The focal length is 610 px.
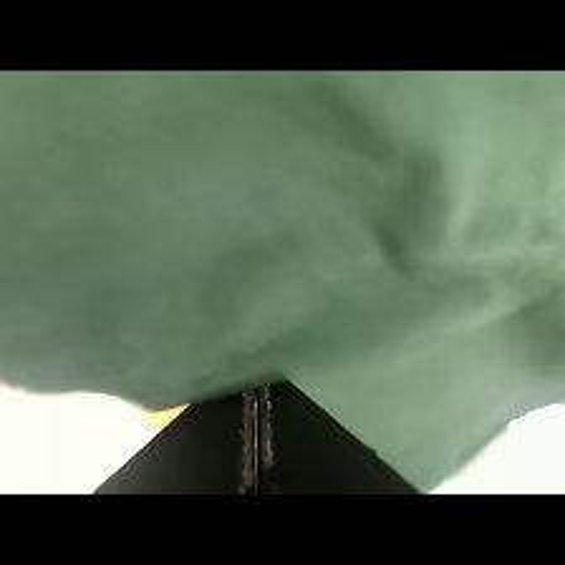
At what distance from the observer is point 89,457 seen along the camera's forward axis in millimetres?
169

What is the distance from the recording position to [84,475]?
17.3 cm

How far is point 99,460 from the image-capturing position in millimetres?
172

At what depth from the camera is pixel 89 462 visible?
0.171m
